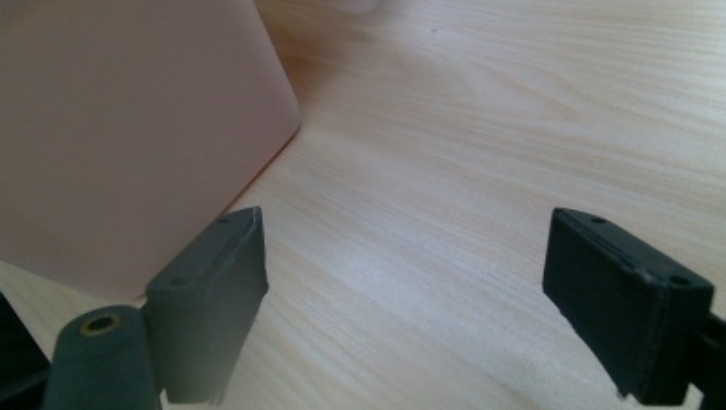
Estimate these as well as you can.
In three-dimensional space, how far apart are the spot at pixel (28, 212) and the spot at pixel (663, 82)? Around 288 millimetres
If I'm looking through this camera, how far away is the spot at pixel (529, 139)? Around 198 millimetres
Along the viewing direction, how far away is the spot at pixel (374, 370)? Around 160 millimetres
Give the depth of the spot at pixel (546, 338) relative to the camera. Around 150 millimetres
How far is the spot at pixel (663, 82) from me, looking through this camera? Around 195 millimetres
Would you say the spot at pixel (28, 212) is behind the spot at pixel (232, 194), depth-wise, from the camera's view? No
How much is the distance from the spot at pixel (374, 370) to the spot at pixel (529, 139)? Around 133 millimetres
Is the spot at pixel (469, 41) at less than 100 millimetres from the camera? No
